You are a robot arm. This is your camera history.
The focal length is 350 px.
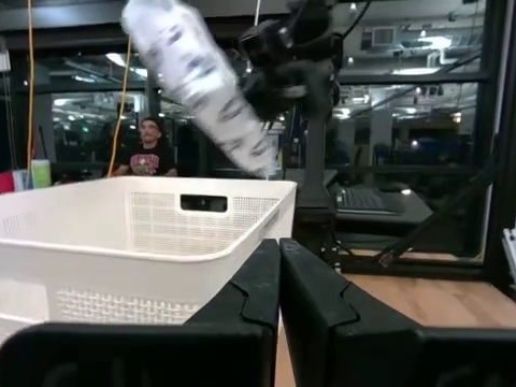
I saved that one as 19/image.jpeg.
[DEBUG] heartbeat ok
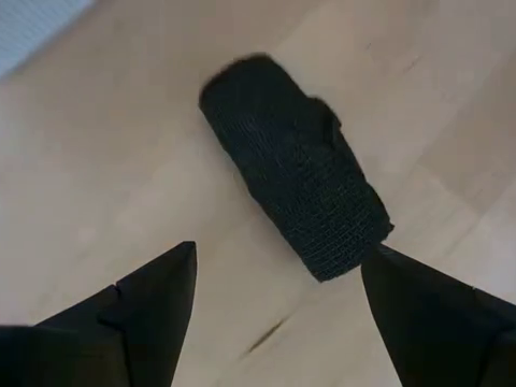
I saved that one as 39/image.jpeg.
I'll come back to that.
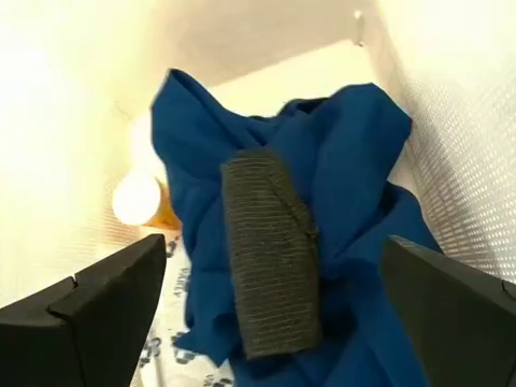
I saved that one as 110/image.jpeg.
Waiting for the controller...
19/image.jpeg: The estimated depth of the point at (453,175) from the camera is 11 feet.
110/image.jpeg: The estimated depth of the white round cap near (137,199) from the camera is 1 foot.
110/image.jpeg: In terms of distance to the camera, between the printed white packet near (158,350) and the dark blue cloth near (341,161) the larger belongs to the printed white packet.
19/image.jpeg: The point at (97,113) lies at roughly 11 feet from the camera.
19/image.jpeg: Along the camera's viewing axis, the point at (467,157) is 11 feet out.
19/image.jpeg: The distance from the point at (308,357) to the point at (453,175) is 12 feet.
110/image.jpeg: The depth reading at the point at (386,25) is 1 foot.
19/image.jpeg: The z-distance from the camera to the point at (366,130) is 11 feet.
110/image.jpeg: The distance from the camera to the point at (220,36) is 1 foot.
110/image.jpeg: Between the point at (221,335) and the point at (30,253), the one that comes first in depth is the point at (221,335).
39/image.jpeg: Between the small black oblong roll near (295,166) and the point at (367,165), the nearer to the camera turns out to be the small black oblong roll near (295,166).
